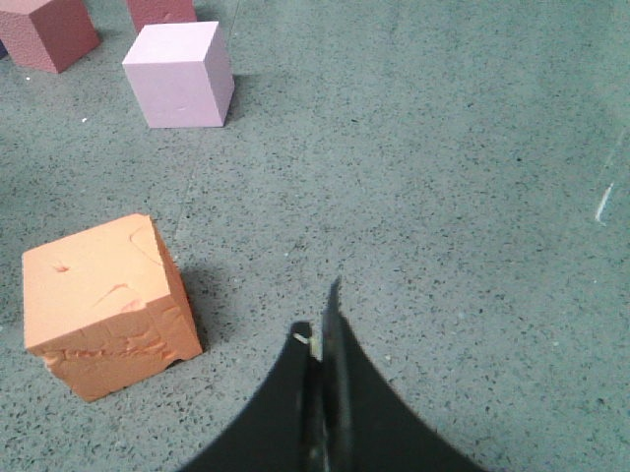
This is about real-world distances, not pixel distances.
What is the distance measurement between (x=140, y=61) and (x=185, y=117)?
0.05 metres

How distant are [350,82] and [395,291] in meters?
0.22

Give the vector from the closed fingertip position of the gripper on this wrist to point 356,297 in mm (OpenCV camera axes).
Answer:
(23, 10, 164)

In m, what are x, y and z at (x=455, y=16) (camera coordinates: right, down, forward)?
(0.145, -0.211, 0.493)

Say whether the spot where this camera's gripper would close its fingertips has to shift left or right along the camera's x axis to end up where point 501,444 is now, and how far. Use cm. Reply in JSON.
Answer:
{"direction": "right", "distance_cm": 8.3}

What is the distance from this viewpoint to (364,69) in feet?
1.45

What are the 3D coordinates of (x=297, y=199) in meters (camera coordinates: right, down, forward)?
(-0.010, -0.018, 0.337)

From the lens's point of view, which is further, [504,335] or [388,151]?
[388,151]

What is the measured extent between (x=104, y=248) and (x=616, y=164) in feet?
1.08

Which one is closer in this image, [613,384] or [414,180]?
[613,384]

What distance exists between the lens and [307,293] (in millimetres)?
284

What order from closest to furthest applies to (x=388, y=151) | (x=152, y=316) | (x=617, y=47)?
1. (x=152, y=316)
2. (x=388, y=151)
3. (x=617, y=47)

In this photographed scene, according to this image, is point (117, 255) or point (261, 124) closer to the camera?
point (117, 255)

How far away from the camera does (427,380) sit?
245 millimetres

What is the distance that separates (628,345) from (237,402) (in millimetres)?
200

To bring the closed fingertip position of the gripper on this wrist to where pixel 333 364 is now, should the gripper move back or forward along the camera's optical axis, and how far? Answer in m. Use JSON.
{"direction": "back", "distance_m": 0.025}

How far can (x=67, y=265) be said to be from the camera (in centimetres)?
23.6

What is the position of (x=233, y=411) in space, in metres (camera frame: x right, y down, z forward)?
(-0.039, 0.093, 0.242)

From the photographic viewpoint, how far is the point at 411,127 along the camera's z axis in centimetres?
38.1

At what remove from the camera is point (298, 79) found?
440 mm

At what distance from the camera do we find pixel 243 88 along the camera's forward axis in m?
0.44

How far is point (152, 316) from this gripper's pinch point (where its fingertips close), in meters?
0.13

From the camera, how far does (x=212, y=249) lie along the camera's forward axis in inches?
12.34

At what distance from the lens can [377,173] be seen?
1.143 ft

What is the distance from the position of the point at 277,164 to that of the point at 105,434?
207mm

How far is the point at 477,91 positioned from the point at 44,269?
0.34m

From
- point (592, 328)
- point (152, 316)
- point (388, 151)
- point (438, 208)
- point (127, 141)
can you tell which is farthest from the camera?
point (127, 141)
